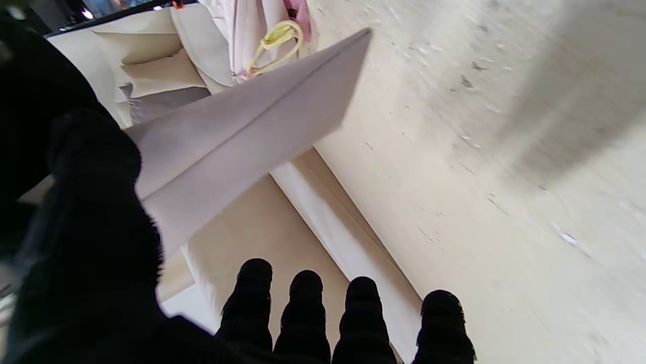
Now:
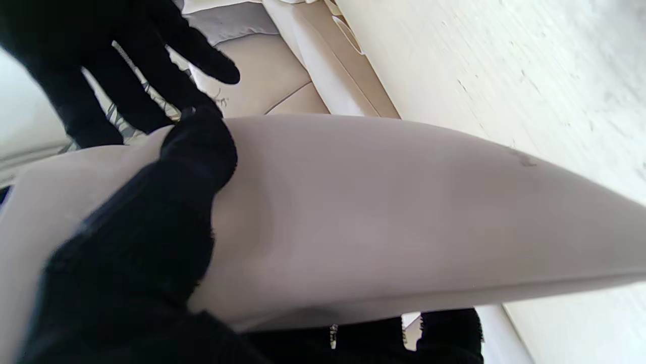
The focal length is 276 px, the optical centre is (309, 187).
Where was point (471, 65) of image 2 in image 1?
[374, 130]
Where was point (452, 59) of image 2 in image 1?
[361, 126]
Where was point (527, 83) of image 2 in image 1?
[411, 141]
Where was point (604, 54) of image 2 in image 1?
[446, 117]
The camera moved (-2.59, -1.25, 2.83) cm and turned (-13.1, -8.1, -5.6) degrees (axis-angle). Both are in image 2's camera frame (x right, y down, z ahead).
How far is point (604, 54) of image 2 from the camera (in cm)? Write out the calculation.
Same point in image 1: (446, 117)
Lens distortion: too large to triangulate
Estimated depth ≈ 15.4 cm
